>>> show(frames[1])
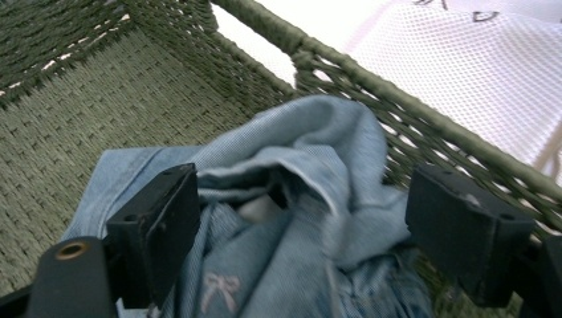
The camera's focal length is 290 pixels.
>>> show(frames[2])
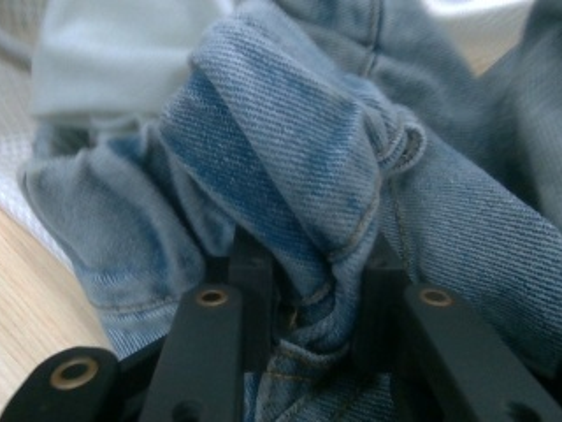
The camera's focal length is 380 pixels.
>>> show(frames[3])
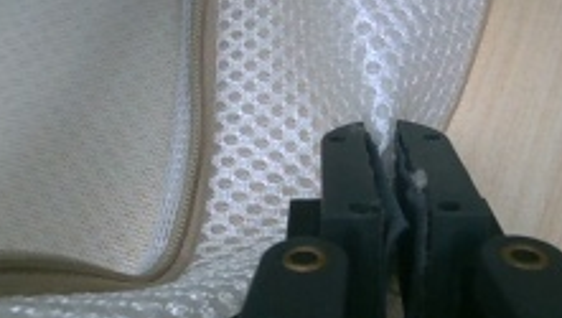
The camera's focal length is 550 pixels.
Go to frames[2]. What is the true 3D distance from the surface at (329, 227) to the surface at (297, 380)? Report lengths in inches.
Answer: Approx. 1.4 inches.
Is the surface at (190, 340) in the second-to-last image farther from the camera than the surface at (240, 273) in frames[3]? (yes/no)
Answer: No.
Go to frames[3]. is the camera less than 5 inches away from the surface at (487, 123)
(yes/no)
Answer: Yes.
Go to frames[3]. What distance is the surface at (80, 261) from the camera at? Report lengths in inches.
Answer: Approx. 3.9 inches.
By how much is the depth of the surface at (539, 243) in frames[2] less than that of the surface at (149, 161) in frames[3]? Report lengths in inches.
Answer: 0.8 inches.
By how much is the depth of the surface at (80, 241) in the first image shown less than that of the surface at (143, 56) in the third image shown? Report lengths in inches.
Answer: 1.8 inches.
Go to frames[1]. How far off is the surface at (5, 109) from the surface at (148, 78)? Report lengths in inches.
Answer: Approx. 4.9 inches.
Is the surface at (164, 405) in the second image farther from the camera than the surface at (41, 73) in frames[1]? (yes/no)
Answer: No.
